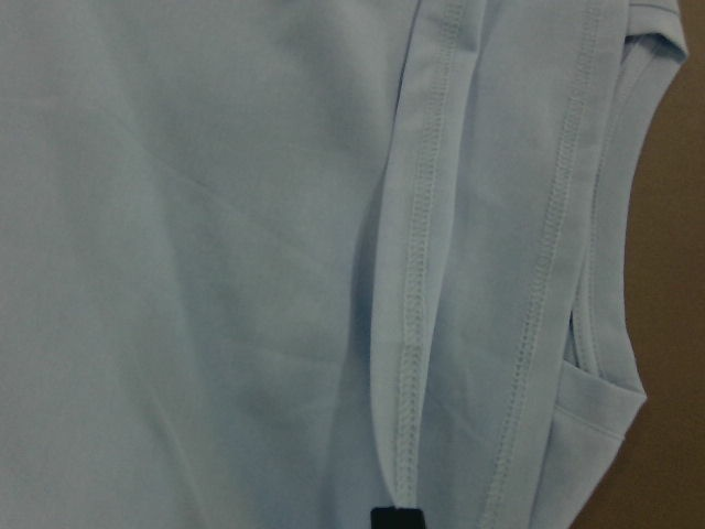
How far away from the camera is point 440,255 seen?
0.206 metres

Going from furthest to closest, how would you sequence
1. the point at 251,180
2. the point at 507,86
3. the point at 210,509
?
the point at 507,86, the point at 251,180, the point at 210,509

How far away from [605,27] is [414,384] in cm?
19.0

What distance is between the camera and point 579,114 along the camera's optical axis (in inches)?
8.99

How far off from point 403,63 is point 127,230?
13.5 cm

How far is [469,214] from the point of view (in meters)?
0.212

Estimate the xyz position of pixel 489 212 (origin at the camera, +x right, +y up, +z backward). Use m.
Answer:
(0.057, 0.021, -0.213)

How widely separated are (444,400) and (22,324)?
0.514 feet

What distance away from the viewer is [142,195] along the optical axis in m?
0.197

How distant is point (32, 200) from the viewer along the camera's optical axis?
19.1 cm

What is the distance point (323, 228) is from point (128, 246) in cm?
7.4

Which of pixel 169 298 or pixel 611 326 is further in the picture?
pixel 611 326

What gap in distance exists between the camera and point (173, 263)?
193mm

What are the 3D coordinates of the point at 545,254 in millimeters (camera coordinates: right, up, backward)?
(80, 4, -212)

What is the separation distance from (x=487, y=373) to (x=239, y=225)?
113 mm

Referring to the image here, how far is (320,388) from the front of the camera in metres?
0.190

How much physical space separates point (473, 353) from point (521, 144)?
0.306 feet

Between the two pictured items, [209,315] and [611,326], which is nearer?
[209,315]

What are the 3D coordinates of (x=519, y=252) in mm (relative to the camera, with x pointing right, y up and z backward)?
(69, 4, -211)

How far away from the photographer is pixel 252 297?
0.636ft

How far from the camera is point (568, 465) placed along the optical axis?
0.639 feet

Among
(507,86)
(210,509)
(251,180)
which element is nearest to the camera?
(210,509)

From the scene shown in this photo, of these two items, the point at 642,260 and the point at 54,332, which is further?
the point at 642,260
